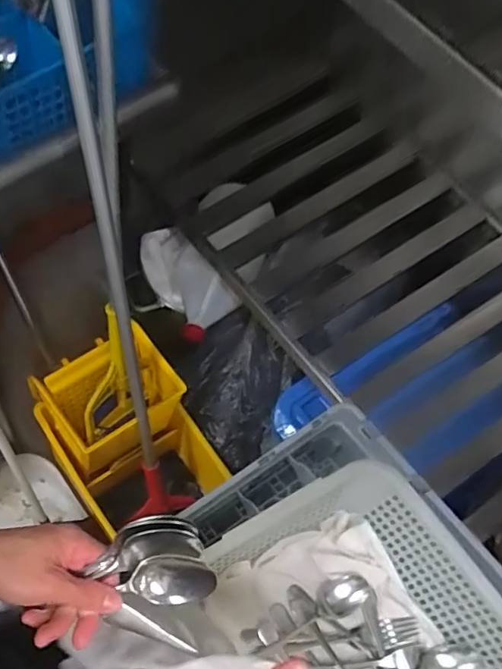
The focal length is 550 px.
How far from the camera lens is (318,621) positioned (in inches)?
25.33

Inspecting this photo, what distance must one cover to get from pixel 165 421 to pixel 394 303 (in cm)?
47.2

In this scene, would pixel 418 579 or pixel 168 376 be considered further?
pixel 168 376

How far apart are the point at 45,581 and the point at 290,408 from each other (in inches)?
30.83

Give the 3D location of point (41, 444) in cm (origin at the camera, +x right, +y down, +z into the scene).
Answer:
(-65.4, 33.7, 161.4)

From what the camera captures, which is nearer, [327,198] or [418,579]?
[418,579]

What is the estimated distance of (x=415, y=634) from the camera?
0.650 m

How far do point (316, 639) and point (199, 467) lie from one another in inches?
24.88

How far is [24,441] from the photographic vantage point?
1.577m

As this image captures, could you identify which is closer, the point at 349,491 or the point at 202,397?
the point at 349,491

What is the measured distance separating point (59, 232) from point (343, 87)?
891 mm

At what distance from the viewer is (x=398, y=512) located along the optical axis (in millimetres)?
684

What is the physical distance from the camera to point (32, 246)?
174.0cm

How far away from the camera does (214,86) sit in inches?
47.02

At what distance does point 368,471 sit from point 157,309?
67.6 cm

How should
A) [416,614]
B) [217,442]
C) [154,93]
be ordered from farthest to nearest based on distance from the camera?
[217,442] → [154,93] → [416,614]

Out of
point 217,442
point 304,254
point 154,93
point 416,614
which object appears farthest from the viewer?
point 217,442

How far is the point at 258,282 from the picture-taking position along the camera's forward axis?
1017mm

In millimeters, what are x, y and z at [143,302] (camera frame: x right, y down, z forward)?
(-240, -55, 1240)

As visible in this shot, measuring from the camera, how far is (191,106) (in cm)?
120.9

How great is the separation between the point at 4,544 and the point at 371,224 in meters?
0.908

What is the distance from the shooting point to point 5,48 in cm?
70.0

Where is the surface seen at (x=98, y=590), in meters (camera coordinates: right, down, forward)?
(-0.112, 0.191, 0.367)
